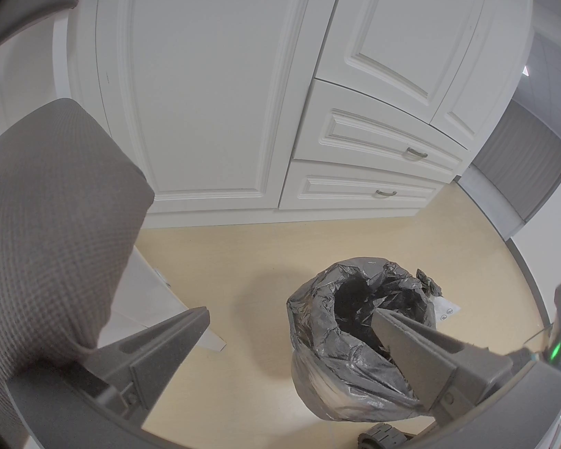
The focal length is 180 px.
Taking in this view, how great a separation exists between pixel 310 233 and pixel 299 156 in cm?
29.5

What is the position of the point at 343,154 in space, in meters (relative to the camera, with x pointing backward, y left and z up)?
(-0.423, -0.161, 0.180)

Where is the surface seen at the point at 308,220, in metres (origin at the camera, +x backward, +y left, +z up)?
(-0.647, -0.102, 0.017)

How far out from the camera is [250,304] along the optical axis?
0.431m

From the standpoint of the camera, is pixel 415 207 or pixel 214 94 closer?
pixel 214 94

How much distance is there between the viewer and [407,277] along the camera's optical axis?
0.900 feet

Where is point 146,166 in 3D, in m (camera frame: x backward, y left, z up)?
(-0.339, 0.306, 0.131)

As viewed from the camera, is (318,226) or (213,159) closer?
(213,159)

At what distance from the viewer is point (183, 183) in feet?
1.317

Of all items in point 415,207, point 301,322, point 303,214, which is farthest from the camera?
point 415,207

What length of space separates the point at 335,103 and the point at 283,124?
0.118 metres

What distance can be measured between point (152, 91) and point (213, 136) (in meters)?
0.148

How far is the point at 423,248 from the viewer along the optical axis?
27.14 inches

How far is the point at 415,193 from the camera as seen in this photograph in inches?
25.57

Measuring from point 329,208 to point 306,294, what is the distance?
1.427 ft

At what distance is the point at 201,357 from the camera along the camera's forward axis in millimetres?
324

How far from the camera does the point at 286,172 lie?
0.446 metres

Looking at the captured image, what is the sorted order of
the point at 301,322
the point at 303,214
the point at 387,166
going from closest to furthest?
the point at 301,322 < the point at 387,166 < the point at 303,214

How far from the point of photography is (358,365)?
158mm

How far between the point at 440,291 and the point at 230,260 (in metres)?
0.670

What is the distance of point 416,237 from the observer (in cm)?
73.0

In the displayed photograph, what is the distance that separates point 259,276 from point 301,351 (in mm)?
308

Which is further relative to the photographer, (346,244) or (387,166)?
(346,244)
